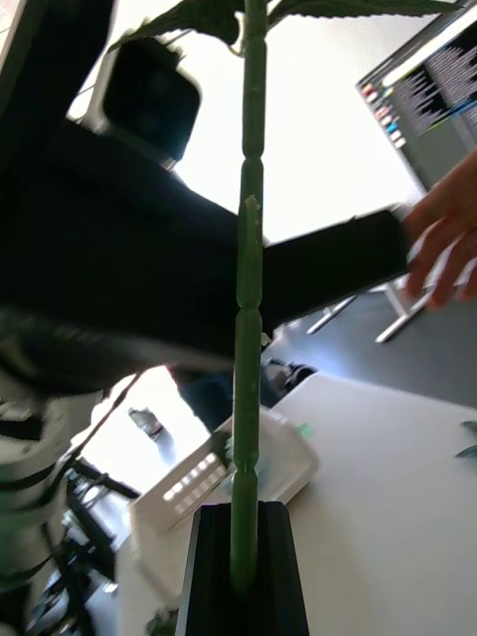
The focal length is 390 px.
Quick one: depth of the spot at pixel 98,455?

Approx. 396.7 centimetres.

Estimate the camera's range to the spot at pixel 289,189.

Approx. 342.4 centimetres.

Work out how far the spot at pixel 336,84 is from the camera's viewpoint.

Approx. 230.9 centimetres.

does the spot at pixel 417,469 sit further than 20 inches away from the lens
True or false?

True.

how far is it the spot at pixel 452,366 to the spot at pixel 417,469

Approx. 167.6 centimetres.

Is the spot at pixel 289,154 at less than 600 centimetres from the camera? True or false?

True.

